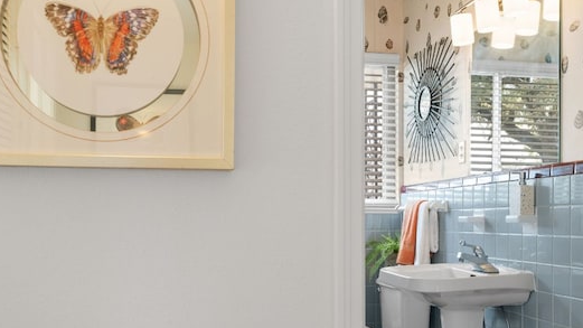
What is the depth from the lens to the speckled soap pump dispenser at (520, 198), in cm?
275.0
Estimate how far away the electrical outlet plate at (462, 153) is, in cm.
348.8
